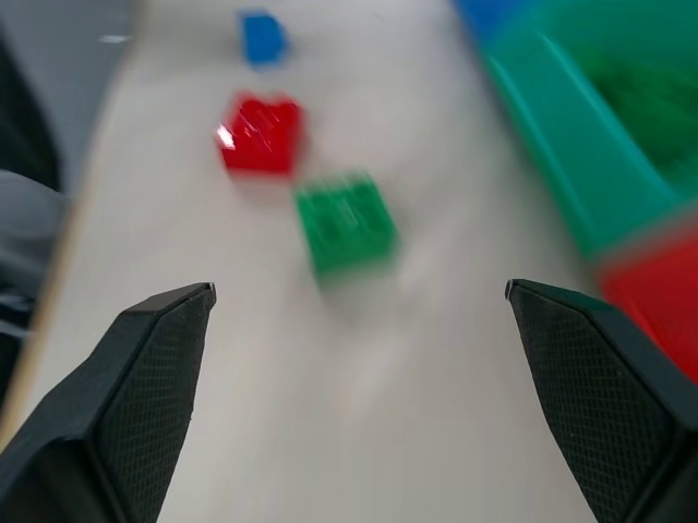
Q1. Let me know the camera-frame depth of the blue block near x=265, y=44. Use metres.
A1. 0.240 m

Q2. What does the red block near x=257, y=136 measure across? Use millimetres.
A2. 38 mm

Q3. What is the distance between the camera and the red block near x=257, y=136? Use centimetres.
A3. 19.0 cm

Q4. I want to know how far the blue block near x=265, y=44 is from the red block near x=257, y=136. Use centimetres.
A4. 8.3 cm

